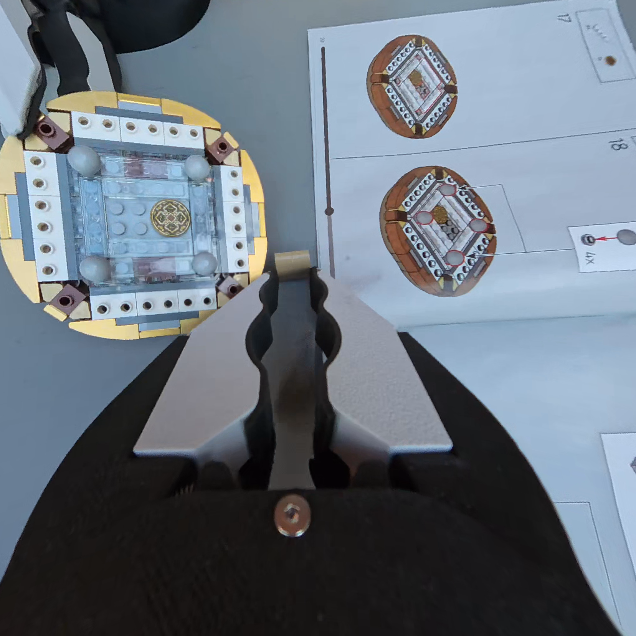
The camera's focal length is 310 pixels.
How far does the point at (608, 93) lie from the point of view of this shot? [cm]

~17.0 centimetres

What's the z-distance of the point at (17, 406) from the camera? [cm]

~14.6 centimetres

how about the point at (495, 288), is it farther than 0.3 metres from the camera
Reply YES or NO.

NO

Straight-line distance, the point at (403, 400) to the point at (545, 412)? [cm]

~10.0 centimetres

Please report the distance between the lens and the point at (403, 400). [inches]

~3.0 inches

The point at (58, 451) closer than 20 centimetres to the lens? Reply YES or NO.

YES

